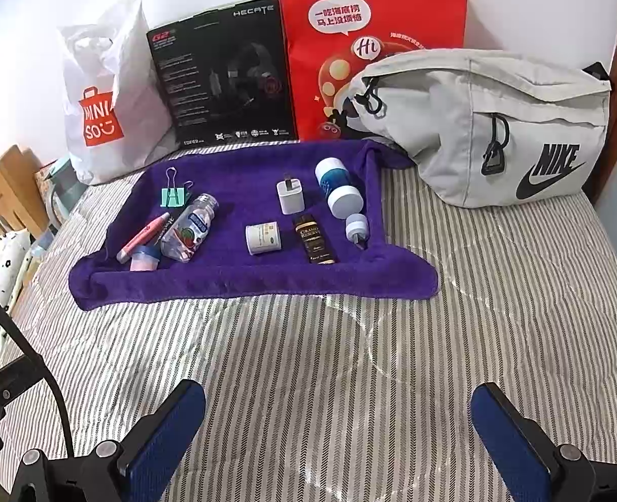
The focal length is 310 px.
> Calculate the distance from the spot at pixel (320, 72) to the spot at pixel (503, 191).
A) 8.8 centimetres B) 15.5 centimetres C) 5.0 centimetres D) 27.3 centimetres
D)
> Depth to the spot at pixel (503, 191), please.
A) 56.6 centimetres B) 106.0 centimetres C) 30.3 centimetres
C)
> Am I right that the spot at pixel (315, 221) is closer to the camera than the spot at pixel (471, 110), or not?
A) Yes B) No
B)
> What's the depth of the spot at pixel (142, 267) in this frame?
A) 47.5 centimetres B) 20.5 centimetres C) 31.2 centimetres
C)
